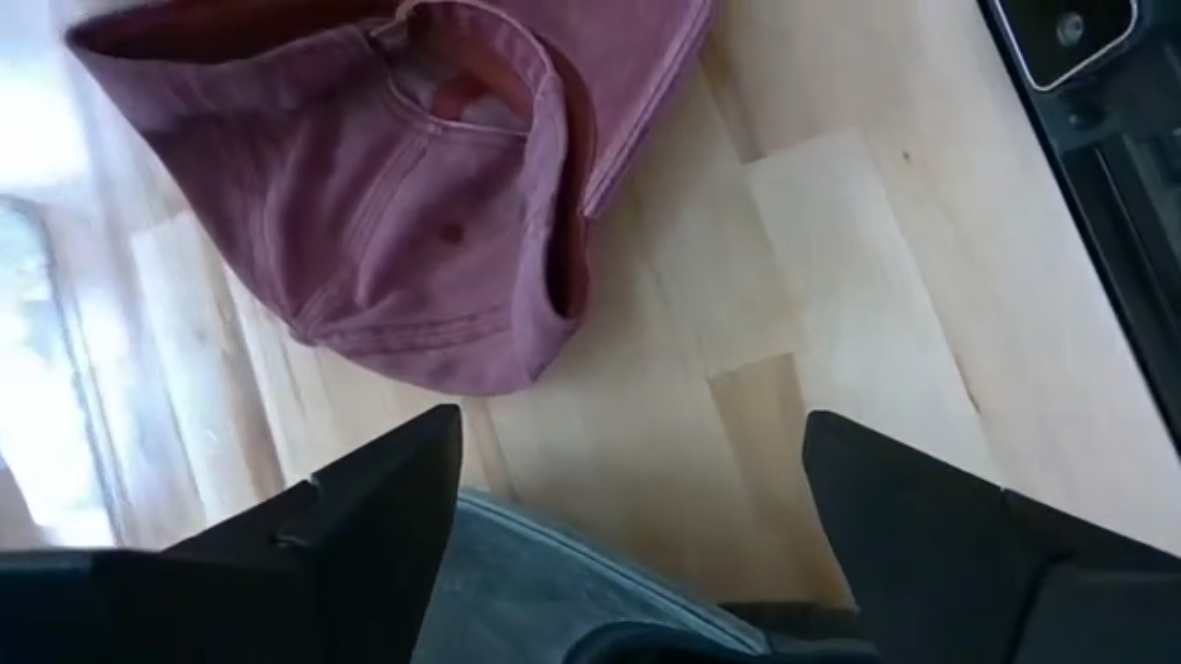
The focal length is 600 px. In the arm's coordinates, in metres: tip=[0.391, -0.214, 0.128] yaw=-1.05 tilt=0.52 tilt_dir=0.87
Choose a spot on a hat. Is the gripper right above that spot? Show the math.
Hat: pixel (392, 139)
Spot straight below the gripper: (688, 430)
Gap right in the picture ~ -0.118 m
Gap up in the picture ~ 0.122 m
Picture right, in the arm's axes = (cos(yaw), sin(yaw)) = (cos(-1.05), sin(-1.05)) = (0.498, -0.867)
Picture up, in the arm's axes = (-sin(yaw), cos(yaw)) = (0.867, 0.498)
Move = gap right * picture right + gap up * picture up = -0.118 * (0.498, -0.867) + 0.122 * (0.867, 0.498) = (0.047, 0.163) m
Target = tip + move = (0.391, -0.214) + (0.047, 0.163) = (0.438, -0.051) m
Length of the move = sqrt(0.047**2 + 0.163**2) = 0.170 m
Lined up (within 0.02 m)? 0.170 >= 0.02, so no
